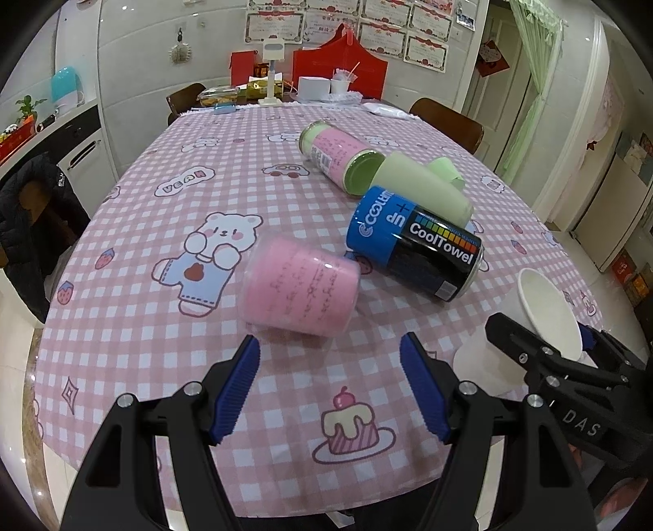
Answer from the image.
Which side should I shove the pale green cup @ column 425, row 192 from, right or left, so it slides out of the frame across the closer side edge?

left

Between the claim that the pink cup @ column 300, row 292 is further left than the pale green cup @ column 425, row 192 and the claim that the pale green cup @ column 425, row 192 is further left than the pink cup @ column 300, row 292, which is correct, the first claim or the second claim?

the first claim

